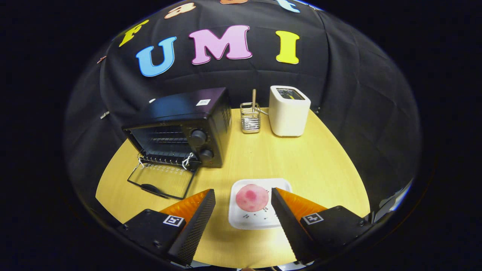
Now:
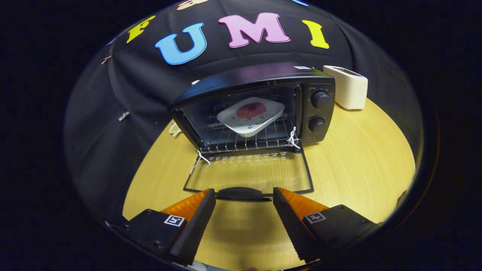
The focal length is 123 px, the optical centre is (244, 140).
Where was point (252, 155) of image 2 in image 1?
[170, 167]
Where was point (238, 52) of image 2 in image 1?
[199, 69]
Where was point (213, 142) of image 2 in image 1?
[152, 152]
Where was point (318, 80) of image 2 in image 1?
[195, 121]
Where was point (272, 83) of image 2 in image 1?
[163, 124]
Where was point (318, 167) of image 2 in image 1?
[209, 185]
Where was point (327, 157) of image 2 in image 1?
[221, 179]
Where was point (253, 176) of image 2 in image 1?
[166, 181]
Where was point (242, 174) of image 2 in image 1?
[161, 178]
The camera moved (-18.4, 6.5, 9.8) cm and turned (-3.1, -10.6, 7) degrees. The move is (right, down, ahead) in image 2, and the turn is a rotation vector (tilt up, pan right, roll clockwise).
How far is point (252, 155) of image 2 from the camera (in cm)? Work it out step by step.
Match in image 1: (170, 167)
Lens distortion: too large to triangulate
Depth ≈ 30.6 cm
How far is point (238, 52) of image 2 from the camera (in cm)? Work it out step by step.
Match in image 1: (199, 69)
Lens distortion: too large to triangulate
Depth ≈ 50.8 cm
